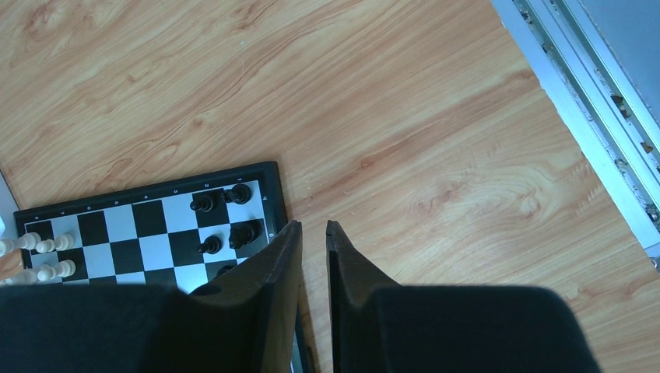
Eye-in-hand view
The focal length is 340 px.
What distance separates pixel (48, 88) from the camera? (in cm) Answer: ~34.1 centimeters
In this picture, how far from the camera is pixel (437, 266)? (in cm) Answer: ~27.5 centimeters
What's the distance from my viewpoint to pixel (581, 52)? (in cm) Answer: ~28.8 centimeters
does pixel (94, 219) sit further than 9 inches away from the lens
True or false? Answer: True
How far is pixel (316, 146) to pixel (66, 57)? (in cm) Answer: ~27.5 centimeters
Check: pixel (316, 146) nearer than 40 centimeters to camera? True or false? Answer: True
